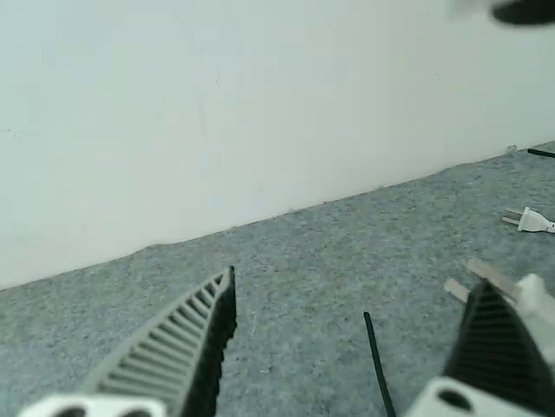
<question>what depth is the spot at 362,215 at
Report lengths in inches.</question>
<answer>18.7 in.</answer>
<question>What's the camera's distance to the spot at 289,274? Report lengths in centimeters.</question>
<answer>40.7 cm.</answer>
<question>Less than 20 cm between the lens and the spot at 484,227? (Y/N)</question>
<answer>N.</answer>
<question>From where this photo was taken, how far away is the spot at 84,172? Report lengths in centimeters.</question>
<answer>44.2 cm.</answer>
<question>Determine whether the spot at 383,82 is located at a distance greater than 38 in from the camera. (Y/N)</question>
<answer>N.</answer>
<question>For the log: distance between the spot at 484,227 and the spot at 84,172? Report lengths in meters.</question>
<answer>0.439 m.</answer>
